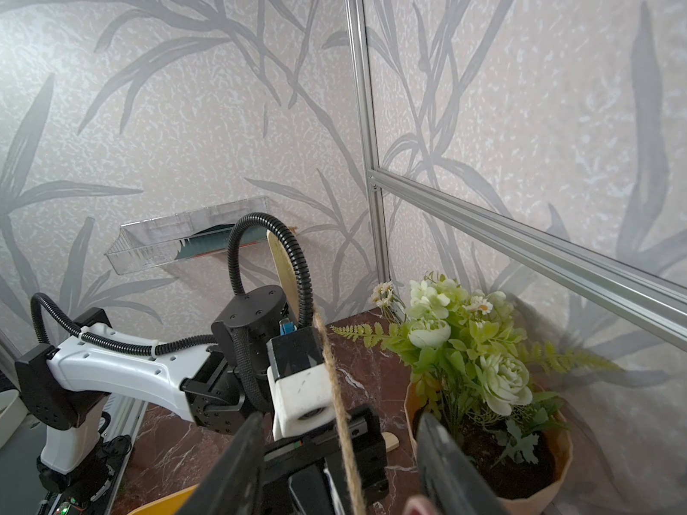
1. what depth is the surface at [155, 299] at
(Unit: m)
Approximately 0.788 metres
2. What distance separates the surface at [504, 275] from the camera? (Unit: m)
Approximately 0.452 metres
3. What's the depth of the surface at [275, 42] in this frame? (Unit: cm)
Approximately 64.8 centimetres
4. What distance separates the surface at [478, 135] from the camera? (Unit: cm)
Approximately 42.8 centimetres
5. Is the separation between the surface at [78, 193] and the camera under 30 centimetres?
Nope
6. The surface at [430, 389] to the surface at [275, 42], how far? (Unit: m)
Approximately 0.727 metres
